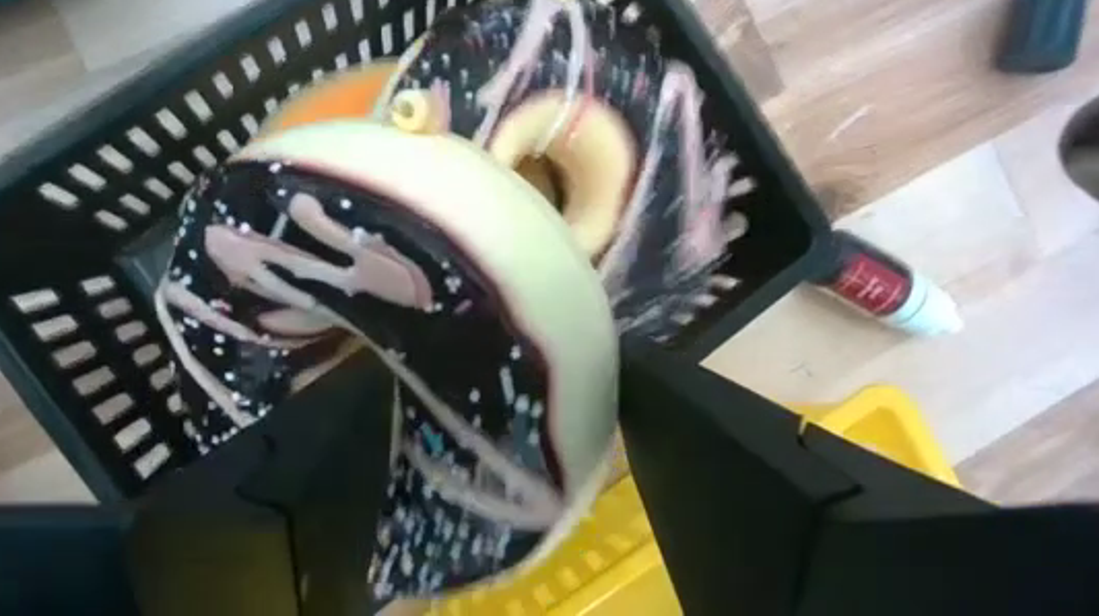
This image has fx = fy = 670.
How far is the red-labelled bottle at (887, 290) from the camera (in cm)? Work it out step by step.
Physical size: about 1.9 cm
Opposite edges: (873, 318), (903, 262)
Apparent size = sqrt((903 - 873)^2 + (318 - 262)^2) = 64 px
Depth = focal length * physical size / apparent size = 670 * 1.9 / 64 = 19.9 cm
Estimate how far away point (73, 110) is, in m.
0.180
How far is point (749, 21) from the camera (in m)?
0.213
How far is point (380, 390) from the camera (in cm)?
9.0
